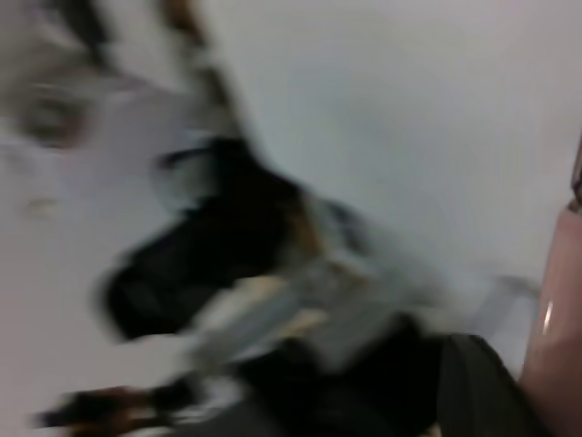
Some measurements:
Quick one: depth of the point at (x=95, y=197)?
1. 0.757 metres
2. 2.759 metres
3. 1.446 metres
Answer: 2
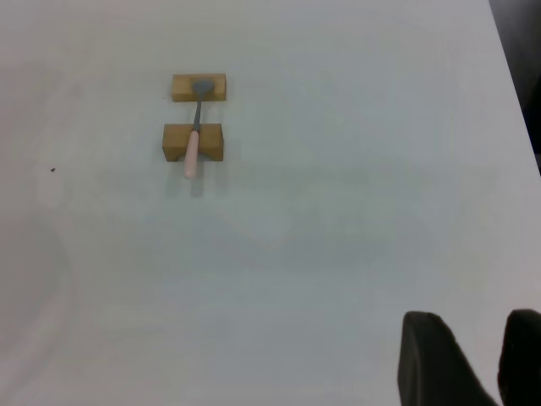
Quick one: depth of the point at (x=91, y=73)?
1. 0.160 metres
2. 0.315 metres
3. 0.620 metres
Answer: 3
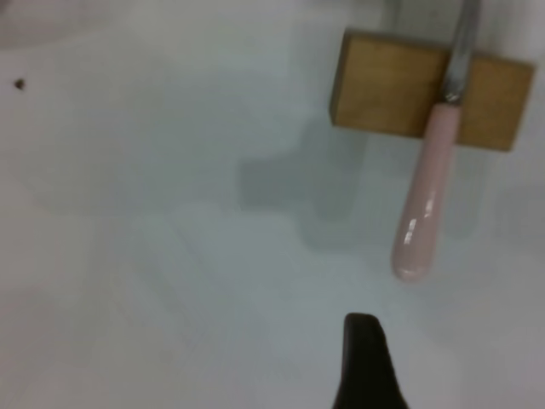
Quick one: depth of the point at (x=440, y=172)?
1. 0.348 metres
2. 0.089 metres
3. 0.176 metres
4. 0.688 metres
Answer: 3
